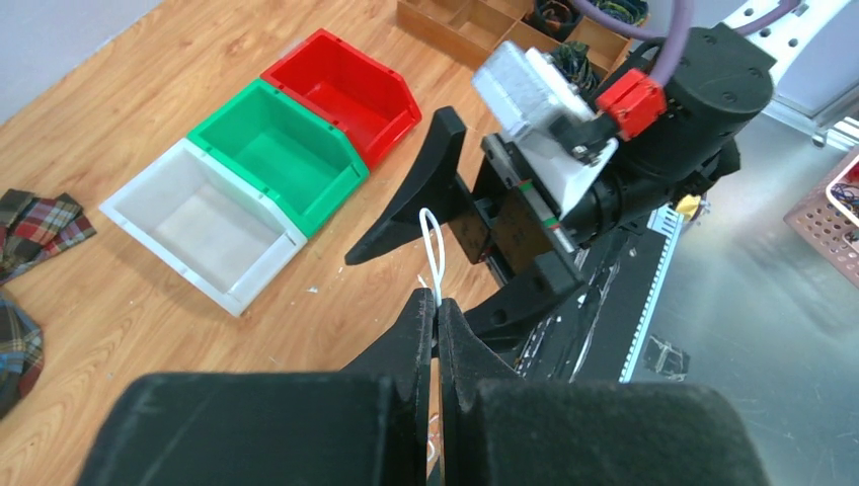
The white plastic bin at 188,210 is approximately 11.9 cm in width.
Between the plaid cloth at 22,356 and the white plastic bin at 188,210, the more distant from the lens is the white plastic bin.
The span of the white plastic bin at 188,210 along its longest direction is 18.6 cm.
